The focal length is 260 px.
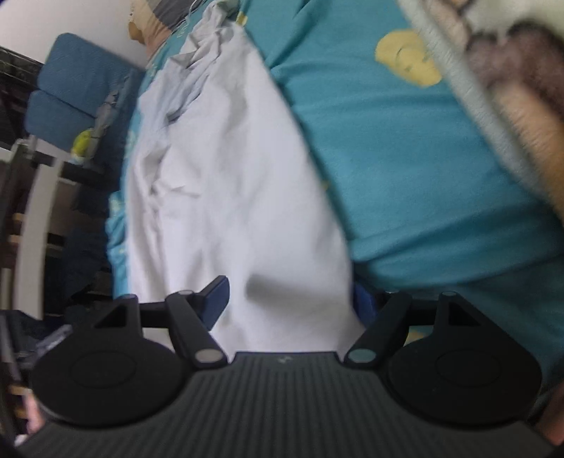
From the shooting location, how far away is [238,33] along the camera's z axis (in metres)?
0.33

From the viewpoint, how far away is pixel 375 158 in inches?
7.03

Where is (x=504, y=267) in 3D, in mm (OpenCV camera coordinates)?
(128, 29, 112)

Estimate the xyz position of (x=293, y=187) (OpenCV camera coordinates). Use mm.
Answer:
(5, -22, 185)

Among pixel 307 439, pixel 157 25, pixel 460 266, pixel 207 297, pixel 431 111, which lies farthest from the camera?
pixel 157 25

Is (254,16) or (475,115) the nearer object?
(475,115)

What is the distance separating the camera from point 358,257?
6.26 inches

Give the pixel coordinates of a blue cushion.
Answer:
(71, 102)

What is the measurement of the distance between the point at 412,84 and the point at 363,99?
1.93 inches

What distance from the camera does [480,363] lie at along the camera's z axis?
0.04 m

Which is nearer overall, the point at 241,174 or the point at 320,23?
the point at 241,174

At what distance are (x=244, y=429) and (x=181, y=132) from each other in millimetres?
372

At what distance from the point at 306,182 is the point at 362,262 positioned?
0.216ft

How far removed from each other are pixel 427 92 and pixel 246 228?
18.0cm

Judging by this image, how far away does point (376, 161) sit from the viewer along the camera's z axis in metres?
0.18

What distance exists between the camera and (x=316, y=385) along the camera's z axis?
4.8 cm

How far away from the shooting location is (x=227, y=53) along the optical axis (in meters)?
0.29

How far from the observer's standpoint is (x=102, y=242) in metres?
1.12
